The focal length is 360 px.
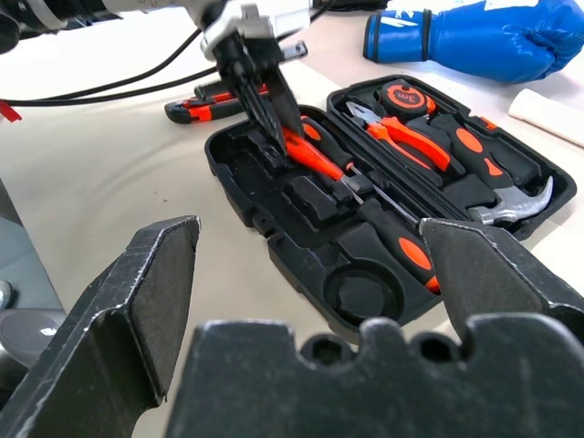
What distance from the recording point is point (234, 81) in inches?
11.75

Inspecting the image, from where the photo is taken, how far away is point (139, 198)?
327mm

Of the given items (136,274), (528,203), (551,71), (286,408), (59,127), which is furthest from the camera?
(551,71)

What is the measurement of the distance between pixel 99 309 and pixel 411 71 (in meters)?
0.52

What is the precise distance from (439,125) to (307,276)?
241mm

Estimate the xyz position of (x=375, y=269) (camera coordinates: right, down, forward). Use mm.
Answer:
(67, 41, 270)

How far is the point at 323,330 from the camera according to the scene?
25.2 cm

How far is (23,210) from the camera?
0.31 m

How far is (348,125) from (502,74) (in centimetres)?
24.8

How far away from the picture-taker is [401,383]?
4.2 centimetres

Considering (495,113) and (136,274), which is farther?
(495,113)

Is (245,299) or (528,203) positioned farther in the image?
(528,203)

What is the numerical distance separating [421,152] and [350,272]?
0.17 metres

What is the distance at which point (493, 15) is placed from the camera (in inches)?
16.53

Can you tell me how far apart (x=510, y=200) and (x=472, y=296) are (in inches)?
11.56

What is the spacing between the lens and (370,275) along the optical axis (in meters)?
0.27

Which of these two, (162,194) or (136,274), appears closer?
(136,274)

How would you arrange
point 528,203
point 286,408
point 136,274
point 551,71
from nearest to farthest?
point 286,408 → point 136,274 → point 528,203 → point 551,71

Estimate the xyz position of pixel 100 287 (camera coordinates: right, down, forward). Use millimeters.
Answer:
(-32, 12, 61)

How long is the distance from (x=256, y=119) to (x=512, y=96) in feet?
1.19

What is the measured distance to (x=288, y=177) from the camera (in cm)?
33.6

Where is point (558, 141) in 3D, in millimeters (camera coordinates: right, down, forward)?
(308, -84, 399)

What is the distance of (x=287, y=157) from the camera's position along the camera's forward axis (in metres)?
0.35
